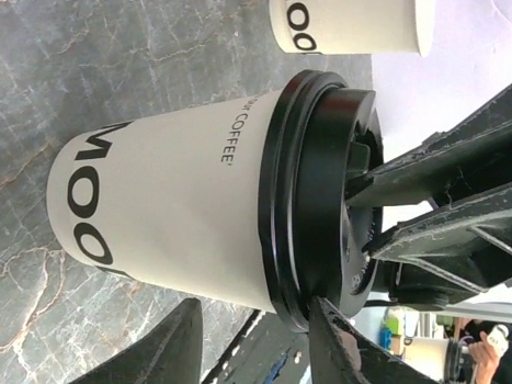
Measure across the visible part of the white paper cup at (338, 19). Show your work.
Real span ≈ 11.8 cm
Endpoints: (271, 19), (433, 19)
Span in pixels = 433 - 271 = 162 px
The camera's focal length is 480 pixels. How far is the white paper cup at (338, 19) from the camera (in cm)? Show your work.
Distance from the camera = focal length * real span / span in pixels = 480 * 11.8 / 162 = 35.0 cm
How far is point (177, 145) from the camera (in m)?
0.158
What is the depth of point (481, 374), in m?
1.438
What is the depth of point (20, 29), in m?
0.174
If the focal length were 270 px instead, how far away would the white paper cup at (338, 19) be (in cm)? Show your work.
Distance from the camera = focal length * real span / span in pixels = 270 * 11.8 / 162 = 19.7 cm
